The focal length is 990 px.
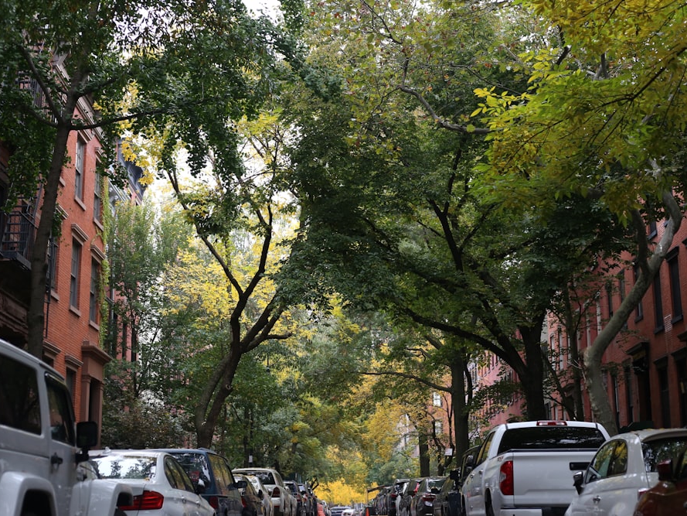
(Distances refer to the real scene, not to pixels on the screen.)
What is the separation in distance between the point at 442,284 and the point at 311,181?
4402 millimetres

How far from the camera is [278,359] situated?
4196cm

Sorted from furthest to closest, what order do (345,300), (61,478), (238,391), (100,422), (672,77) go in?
(238,391) > (100,422) > (345,300) > (672,77) > (61,478)

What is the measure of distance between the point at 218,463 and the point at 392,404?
107ft

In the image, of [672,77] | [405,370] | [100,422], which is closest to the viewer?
[672,77]

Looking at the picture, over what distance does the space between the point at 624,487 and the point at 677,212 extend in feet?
32.4

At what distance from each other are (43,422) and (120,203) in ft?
115

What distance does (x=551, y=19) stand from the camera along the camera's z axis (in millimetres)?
12757

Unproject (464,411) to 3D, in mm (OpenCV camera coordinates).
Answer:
(4580, 5776, 37210)

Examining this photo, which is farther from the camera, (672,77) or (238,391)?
(238,391)

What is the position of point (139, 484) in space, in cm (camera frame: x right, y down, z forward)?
(-236, 262, 1146)

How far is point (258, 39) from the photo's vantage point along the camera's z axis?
1894 centimetres

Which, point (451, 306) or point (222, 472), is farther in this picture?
point (451, 306)

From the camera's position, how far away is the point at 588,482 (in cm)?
1084

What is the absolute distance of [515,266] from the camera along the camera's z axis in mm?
27739

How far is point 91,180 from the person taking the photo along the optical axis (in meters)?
31.2

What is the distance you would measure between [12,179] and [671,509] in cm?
1530

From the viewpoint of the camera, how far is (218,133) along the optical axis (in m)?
19.2

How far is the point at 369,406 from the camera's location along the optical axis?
1637 inches

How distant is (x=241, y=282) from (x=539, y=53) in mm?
26423

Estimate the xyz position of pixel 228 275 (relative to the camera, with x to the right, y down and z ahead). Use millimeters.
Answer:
(-3429, 529, 29423)

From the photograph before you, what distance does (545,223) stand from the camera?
16.0 m

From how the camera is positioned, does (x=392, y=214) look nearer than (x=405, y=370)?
Yes
